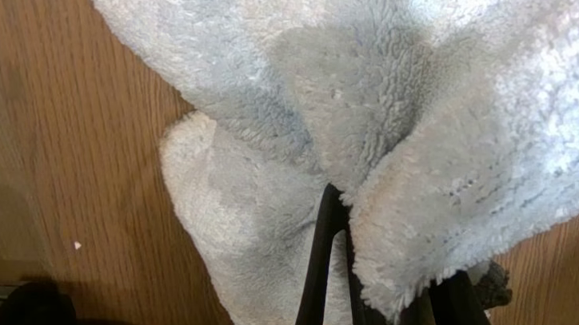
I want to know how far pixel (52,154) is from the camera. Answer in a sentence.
From the viewpoint of this photo, pixel (52,154) is 48.1 centimeters away.

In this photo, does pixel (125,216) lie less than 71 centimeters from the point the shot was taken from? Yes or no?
yes

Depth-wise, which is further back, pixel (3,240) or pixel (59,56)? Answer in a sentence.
Comparing pixel (3,240) with pixel (59,56), the object at greater depth is pixel (3,240).

